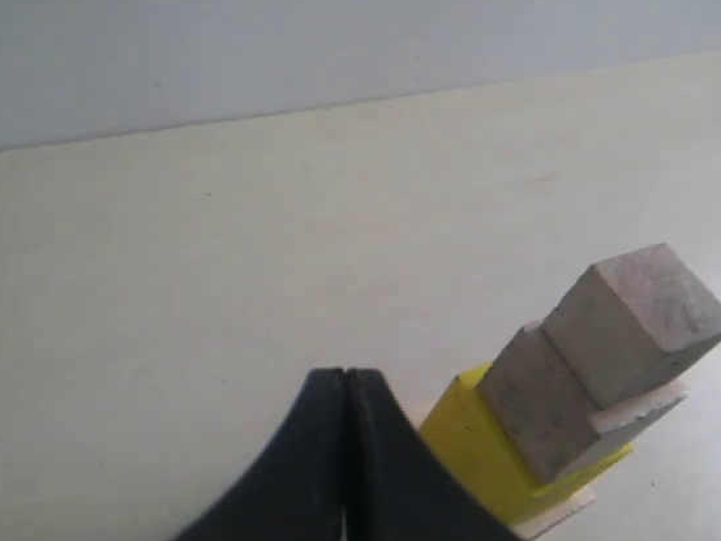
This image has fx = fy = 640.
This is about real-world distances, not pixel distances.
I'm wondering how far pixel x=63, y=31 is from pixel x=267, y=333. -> 0.249 m
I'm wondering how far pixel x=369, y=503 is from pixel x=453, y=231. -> 0.488 m
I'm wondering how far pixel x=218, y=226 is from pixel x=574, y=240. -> 0.316 m
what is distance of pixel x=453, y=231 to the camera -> 0.555 m
